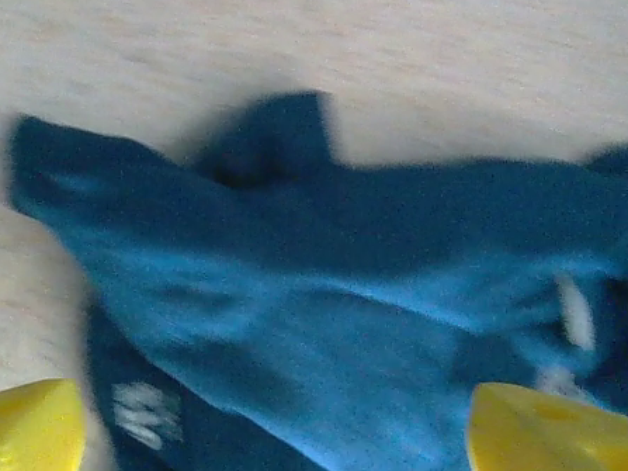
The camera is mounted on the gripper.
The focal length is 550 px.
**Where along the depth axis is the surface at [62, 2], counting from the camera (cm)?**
18.6 cm

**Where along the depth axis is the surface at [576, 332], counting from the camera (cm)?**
30.7 cm

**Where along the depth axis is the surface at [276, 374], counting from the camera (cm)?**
20.0 cm

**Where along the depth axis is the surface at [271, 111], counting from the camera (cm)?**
21.5 cm

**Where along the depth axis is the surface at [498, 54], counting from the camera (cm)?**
29.1 cm

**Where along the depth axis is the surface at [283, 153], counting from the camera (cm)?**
21.1 cm

